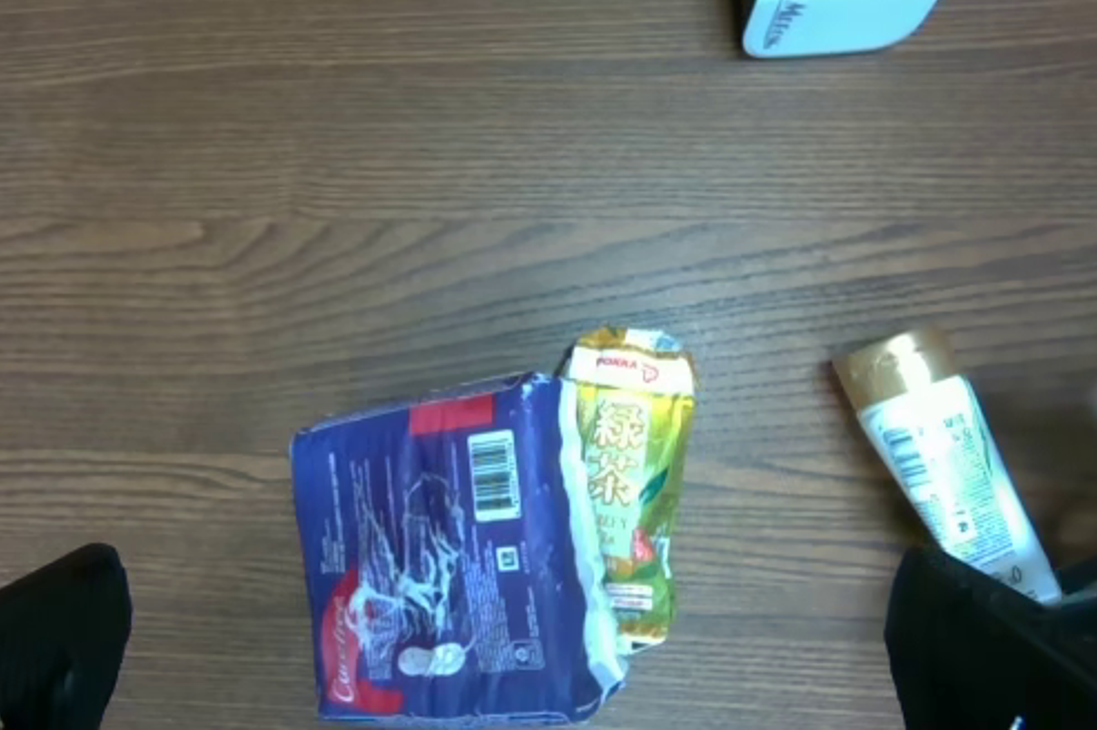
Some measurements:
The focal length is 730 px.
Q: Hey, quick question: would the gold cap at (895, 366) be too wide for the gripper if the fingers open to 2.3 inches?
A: no
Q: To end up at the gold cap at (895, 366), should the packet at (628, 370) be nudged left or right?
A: right
